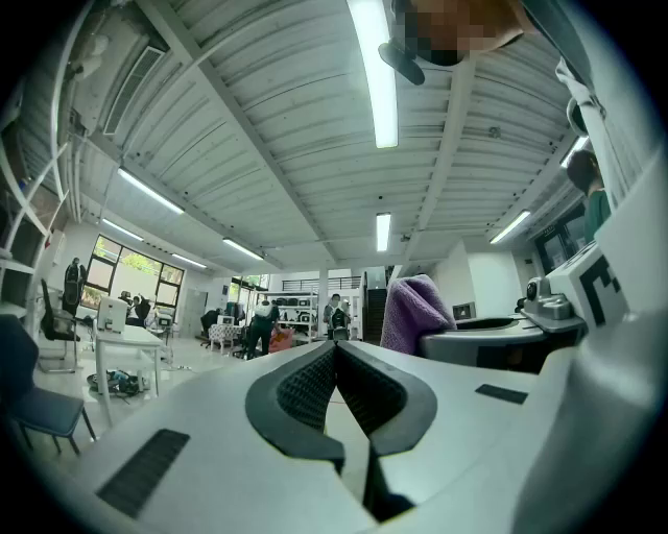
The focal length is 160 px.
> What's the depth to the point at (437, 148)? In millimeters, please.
1487 mm from the camera.
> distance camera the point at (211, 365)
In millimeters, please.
Looks like 2557 mm.
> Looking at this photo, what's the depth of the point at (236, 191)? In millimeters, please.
It's roughly 2238 mm from the lens.
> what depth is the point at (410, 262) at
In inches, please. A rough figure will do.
Depth: 177 in.
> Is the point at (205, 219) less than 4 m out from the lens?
yep
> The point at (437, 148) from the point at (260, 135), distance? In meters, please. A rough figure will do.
Close to 2.16 m.
